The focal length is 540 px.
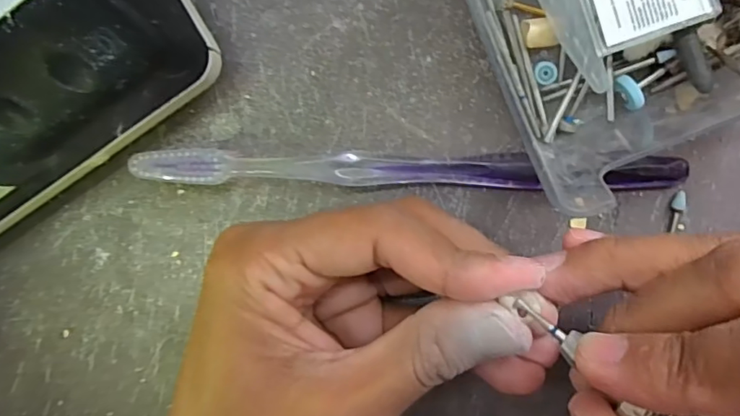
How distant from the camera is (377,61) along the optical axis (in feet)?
0.636

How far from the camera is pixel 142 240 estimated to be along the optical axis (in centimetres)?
22.1

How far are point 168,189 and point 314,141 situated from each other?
0.061 meters

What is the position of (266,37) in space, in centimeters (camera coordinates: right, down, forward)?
(-3.8, -6.4, 20.3)

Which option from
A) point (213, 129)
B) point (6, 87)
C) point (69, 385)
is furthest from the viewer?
point (69, 385)

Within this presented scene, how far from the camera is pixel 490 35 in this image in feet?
0.540

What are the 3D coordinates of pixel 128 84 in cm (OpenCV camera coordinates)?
(-7.0, -3.6, 16.2)

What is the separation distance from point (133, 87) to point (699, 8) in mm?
164

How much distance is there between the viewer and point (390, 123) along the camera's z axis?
195mm

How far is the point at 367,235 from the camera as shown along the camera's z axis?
5.57 inches

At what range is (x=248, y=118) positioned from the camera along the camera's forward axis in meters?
0.206

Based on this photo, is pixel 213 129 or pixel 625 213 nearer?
pixel 625 213

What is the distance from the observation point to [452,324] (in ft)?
0.457

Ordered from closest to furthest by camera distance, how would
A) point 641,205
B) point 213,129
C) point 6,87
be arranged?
point 6,87, point 641,205, point 213,129

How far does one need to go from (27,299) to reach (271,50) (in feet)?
0.470

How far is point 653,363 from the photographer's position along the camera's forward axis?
0.107m

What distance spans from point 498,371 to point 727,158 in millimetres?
107

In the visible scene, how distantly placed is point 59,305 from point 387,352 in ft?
0.509

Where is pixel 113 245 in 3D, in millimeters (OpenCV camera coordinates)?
(-100, 14, 223)

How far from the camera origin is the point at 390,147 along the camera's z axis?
0.196 metres

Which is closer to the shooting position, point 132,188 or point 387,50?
point 387,50

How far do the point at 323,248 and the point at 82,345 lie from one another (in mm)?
138

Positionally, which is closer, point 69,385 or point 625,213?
point 625,213
